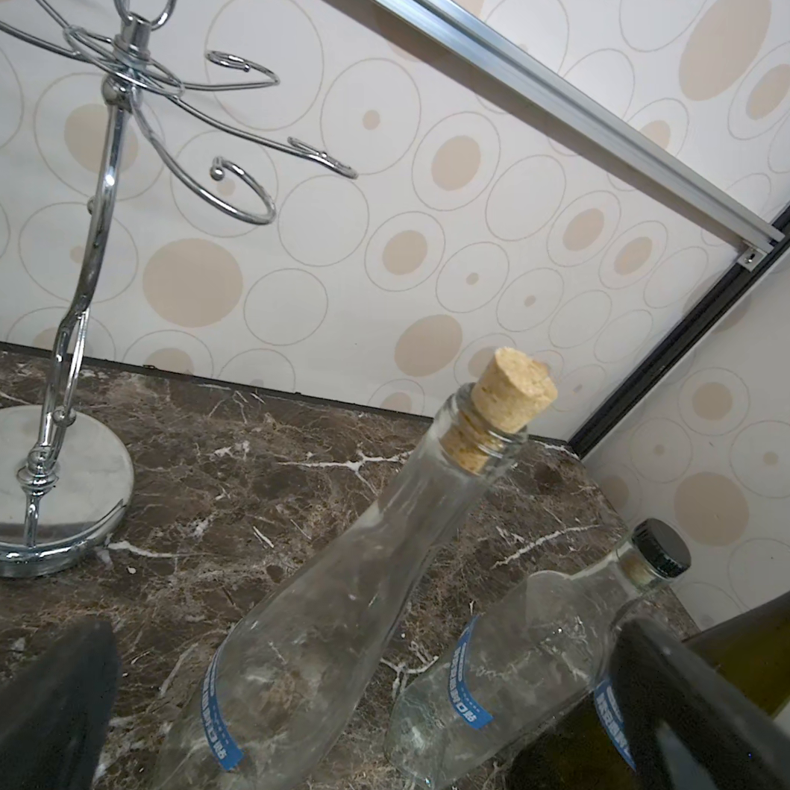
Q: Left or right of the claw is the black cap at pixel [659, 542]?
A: right
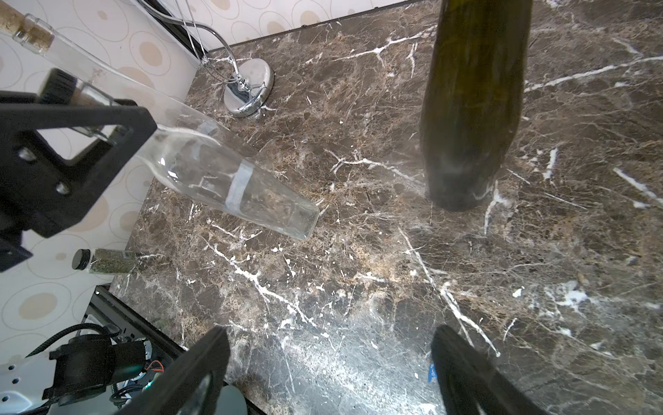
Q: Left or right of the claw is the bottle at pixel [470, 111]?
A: right
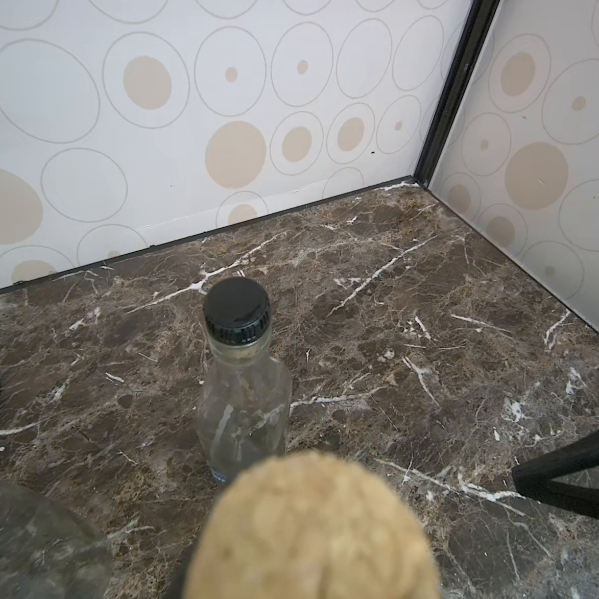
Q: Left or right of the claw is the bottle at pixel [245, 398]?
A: left
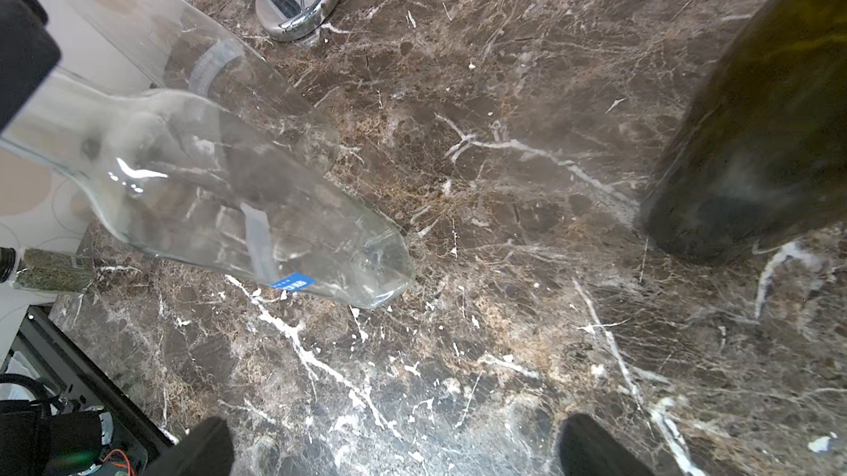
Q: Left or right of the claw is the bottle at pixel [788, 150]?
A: right
